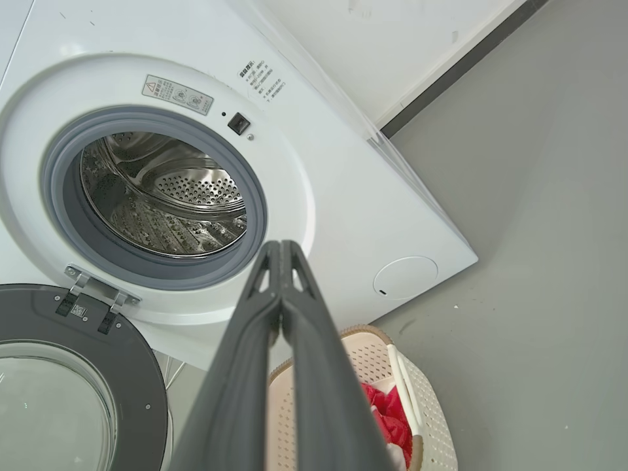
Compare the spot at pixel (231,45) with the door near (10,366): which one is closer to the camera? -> The spot at pixel (231,45).
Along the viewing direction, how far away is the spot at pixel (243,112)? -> 40.0 cm.
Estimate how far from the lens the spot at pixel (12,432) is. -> 40.7 cm.
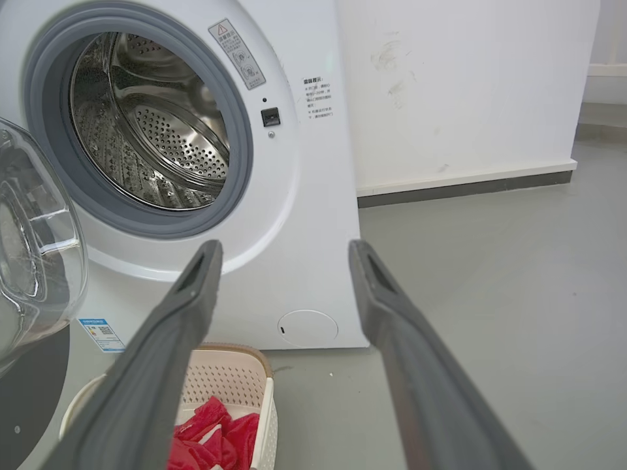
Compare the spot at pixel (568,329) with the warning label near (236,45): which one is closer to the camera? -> The warning label near (236,45).
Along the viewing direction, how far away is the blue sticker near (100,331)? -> 66.5 cm.
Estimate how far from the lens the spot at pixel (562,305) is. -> 70.7 cm.
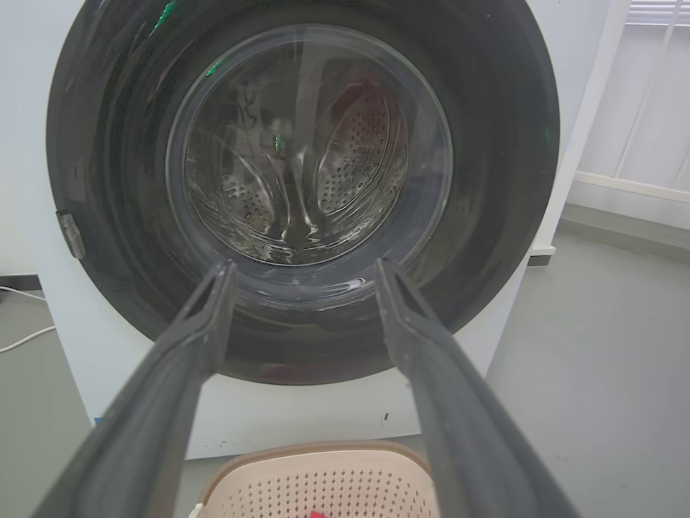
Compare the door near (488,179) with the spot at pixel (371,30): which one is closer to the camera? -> The spot at pixel (371,30).
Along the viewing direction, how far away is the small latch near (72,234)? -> 31.4 cm.
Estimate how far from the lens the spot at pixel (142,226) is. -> 34.5 cm.
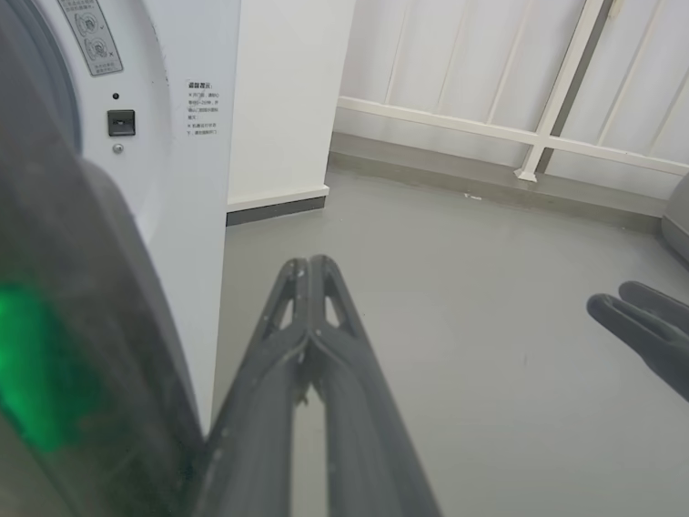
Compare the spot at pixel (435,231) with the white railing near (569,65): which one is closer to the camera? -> The spot at pixel (435,231).
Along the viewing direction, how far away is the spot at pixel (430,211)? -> 157.0 cm.
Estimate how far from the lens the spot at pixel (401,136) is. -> 198.8 cm.
